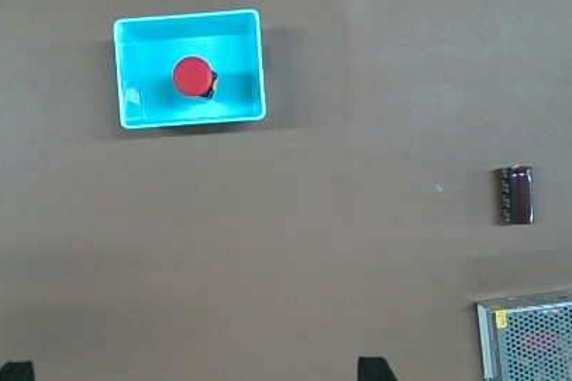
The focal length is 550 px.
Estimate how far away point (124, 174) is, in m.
0.61
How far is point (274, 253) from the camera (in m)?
0.61
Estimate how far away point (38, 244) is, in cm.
61.7
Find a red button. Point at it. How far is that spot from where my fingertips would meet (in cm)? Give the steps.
Where the fingertips would meet: pixel (199, 372), depth ≈ 16.4 cm
Red button: pixel (193, 75), depth ≈ 52.5 cm
Forward = object depth - fingertip depth = 52.5 - 16.4 = 36.1 cm
Right of the fingertips ≈ -2.8 cm
Down from the fingertips ≈ -14.9 cm
Distance = √(forward² + right² + down²) = √(36.1² + (-2.8)² + (-14.9)²) = 39.2 cm
